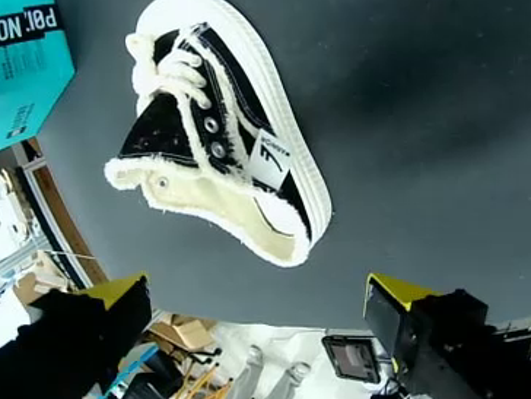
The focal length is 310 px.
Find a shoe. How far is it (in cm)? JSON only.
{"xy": [215, 152], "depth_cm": 19.6}
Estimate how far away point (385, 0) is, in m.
0.180
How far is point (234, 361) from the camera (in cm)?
223.1
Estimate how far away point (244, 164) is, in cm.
20.9
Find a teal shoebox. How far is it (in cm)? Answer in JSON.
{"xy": [21, 66], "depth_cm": 34.6}
